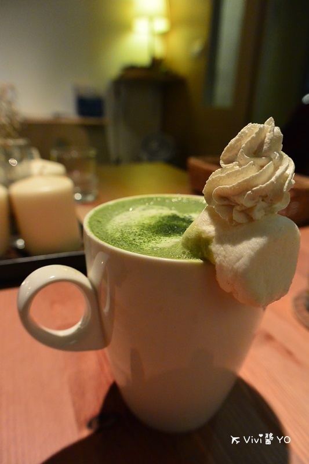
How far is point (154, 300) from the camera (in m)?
0.143
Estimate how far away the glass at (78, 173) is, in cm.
60.3
